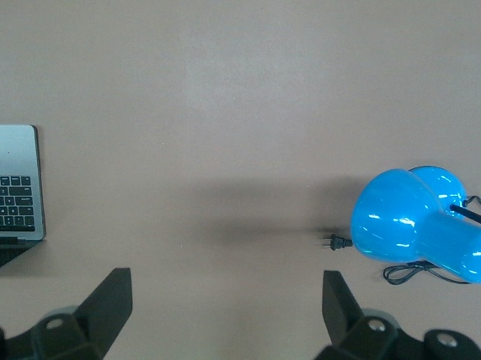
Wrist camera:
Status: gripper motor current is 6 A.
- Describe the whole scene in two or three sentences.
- A plain, light greyish-beige surface is seen from above, with part of a silver laptop at the left edge and a glossy blue lamp with a black cord and plug at the right. The two black fingers of a gripper reach in from the bottom of the view. The middle of the surface is empty apart from soft shadows.
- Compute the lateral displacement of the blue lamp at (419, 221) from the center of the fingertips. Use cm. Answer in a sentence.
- The TCP must translate sideways to align with the blue lamp at (419, 221), by 18.6 centimeters to the right.
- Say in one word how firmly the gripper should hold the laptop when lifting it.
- Gently
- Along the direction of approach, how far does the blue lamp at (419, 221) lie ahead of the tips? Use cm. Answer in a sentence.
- The approach depth from the fingertips to the blue lamp at (419, 221) is about 17.0 centimeters.
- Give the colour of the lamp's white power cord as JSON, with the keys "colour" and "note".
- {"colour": "black", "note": "The power cord is black, not white."}
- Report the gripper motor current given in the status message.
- It is 6 A.
